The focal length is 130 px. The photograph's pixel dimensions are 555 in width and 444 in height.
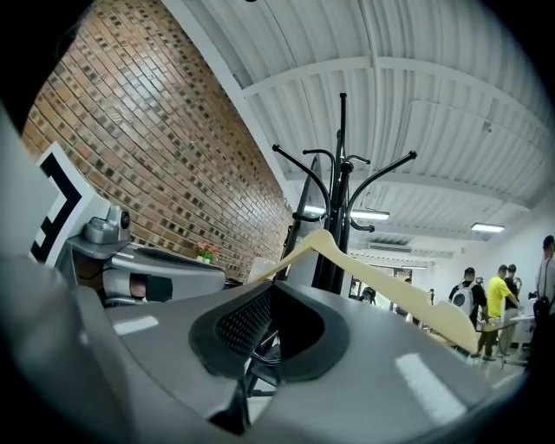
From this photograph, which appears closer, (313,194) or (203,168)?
(313,194)

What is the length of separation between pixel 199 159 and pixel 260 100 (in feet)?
3.589

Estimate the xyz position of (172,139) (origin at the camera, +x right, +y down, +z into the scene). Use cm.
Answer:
(-66.1, -50.9, 62.4)

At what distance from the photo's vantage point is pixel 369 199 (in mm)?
2086

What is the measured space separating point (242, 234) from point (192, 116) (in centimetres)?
112.5

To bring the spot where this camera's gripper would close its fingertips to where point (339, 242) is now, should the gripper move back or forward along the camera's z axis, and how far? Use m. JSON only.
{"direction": "forward", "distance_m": 0.140}

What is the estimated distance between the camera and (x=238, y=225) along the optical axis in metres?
1.268

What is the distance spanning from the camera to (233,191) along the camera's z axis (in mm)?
1164

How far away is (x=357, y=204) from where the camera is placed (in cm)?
230.3

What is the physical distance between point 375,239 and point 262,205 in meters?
3.492

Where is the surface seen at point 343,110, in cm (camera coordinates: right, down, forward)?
(20.3, -32.6, 29.9)

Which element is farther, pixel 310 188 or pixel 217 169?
pixel 217 169

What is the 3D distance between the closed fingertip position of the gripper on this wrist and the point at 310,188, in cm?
41.3

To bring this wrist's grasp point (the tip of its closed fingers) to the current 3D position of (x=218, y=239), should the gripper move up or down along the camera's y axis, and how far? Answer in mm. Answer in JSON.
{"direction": "down", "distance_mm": 125}

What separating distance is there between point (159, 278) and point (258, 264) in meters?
1.325

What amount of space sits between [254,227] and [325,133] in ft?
4.721

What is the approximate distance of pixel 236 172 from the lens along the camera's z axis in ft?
3.812

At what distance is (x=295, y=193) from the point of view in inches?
98.99

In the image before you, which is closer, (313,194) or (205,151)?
(313,194)

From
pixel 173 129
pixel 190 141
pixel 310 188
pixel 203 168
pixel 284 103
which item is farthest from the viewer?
pixel 284 103

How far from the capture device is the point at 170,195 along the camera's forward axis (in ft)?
2.265

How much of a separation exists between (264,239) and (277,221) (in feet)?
1.239

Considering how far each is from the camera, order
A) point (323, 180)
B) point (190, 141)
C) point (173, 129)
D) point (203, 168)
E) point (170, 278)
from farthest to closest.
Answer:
point (323, 180) > point (203, 168) > point (190, 141) > point (173, 129) > point (170, 278)

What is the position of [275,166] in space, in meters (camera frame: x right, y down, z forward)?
(-0.011, -0.730, 1.757)

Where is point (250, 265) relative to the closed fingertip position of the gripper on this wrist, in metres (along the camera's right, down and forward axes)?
(-0.300, 0.501, 1.380)

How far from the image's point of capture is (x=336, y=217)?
0.877 feet

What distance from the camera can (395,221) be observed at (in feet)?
7.592
